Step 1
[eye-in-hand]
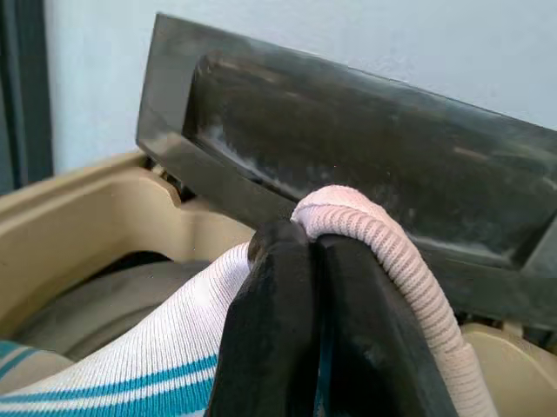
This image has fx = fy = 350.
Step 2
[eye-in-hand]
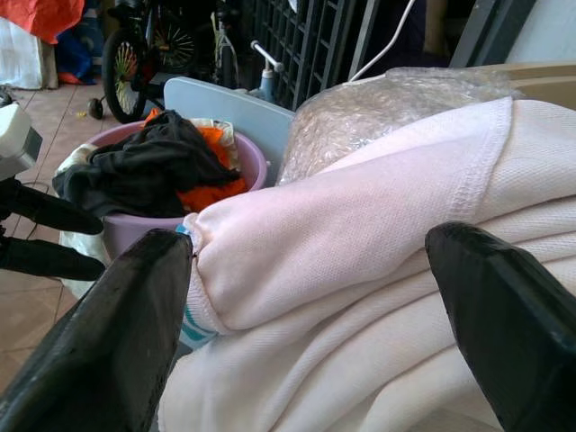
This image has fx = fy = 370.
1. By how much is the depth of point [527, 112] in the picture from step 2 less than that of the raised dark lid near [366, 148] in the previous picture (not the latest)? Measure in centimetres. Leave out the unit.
17.2
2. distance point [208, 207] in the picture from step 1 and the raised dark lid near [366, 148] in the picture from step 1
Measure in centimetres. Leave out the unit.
18.3
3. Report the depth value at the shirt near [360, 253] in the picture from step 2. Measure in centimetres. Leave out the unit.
13.4
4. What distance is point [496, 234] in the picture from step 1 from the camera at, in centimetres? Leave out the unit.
29.6
